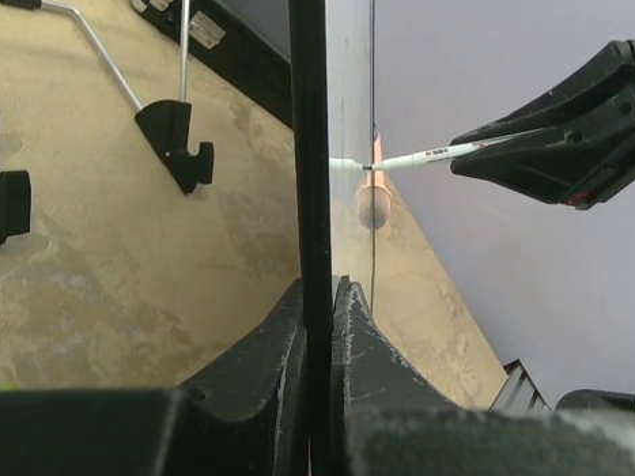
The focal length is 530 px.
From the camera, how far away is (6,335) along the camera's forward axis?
25.3 centimetres

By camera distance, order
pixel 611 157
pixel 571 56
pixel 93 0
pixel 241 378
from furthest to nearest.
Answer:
pixel 571 56 > pixel 93 0 > pixel 611 157 > pixel 241 378

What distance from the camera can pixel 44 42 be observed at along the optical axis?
0.37 meters

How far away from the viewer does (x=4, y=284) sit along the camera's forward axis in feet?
0.87

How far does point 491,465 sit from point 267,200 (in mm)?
450

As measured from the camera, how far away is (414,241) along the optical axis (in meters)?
0.71

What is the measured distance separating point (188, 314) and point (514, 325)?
1.770 feet

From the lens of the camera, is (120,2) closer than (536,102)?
No

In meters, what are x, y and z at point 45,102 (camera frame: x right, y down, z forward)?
(-0.173, -0.087, 0.344)

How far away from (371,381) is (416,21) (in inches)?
30.49

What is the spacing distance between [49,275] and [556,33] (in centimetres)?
65.9

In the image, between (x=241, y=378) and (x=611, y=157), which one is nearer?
(x=241, y=378)

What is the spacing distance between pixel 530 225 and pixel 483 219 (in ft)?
0.22

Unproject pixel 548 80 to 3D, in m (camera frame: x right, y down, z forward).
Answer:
(0.309, -0.210, 0.677)

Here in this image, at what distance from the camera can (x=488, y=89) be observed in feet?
2.35

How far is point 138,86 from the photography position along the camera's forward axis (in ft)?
1.40

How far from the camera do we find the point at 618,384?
675mm

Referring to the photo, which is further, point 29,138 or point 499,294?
point 499,294

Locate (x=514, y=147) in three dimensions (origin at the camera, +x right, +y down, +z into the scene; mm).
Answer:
(128, -58, 332)

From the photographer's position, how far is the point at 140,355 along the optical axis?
0.30m

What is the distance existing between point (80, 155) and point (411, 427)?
34.8cm

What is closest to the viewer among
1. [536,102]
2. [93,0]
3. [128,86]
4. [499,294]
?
[536,102]

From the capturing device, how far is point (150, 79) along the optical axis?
44.5cm
